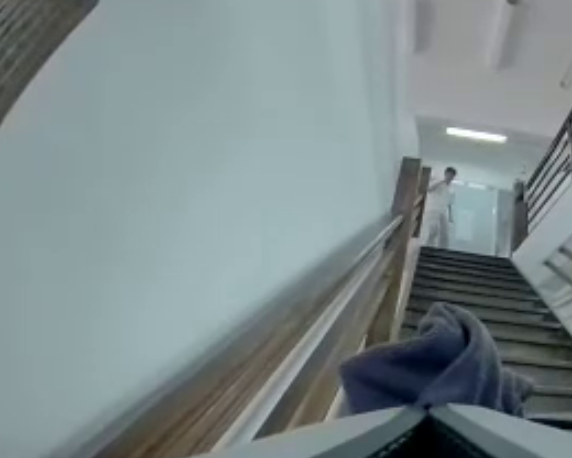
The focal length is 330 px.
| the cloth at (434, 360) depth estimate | 11 centimetres. |
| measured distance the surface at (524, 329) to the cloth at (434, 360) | 231 centimetres. |
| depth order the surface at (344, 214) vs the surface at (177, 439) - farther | The surface at (344, 214). |
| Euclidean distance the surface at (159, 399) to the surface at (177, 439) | 5 centimetres. |
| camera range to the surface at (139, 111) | 33 centimetres. |
